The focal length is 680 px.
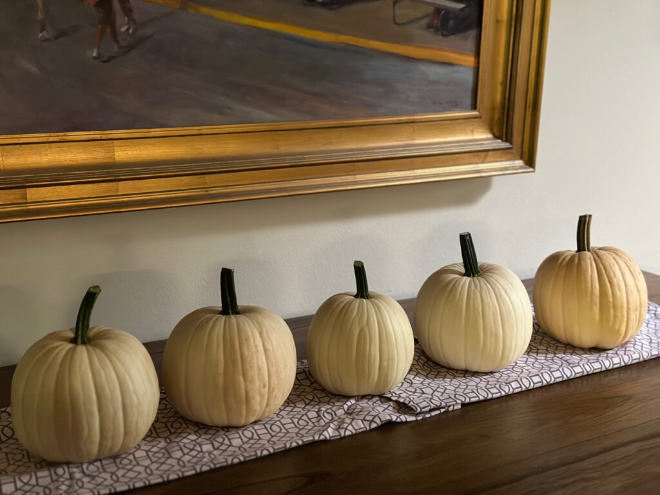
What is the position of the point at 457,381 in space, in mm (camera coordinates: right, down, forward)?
(162, 171, 861)

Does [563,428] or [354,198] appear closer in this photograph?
[563,428]

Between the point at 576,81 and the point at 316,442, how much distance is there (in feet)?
2.59

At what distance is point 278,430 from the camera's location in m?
0.75

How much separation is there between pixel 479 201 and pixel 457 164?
115mm

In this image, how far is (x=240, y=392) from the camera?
727 millimetres

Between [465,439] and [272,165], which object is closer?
[465,439]

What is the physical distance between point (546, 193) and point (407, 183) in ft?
1.06

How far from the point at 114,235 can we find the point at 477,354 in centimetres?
50

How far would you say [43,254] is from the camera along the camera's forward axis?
862mm

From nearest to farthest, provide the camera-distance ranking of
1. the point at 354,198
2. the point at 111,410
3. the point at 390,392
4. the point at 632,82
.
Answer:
1. the point at 111,410
2. the point at 390,392
3. the point at 354,198
4. the point at 632,82

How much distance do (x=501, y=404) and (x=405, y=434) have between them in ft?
0.46

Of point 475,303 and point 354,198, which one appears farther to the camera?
point 354,198

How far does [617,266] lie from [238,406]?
0.54 meters

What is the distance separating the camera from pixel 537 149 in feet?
3.78

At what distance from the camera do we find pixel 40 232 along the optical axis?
853 millimetres

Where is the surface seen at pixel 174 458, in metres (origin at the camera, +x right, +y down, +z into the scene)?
(-0.16, 0.22, 0.69)

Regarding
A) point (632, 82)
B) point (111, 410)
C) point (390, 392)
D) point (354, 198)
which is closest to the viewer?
point (111, 410)

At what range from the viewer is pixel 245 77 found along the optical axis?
2.92 feet

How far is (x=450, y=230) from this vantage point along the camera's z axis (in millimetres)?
1126

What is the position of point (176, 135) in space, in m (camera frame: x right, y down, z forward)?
(-0.19, -0.14, 0.86)

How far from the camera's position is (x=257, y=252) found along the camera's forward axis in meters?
0.99

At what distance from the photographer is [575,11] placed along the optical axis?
3.69ft
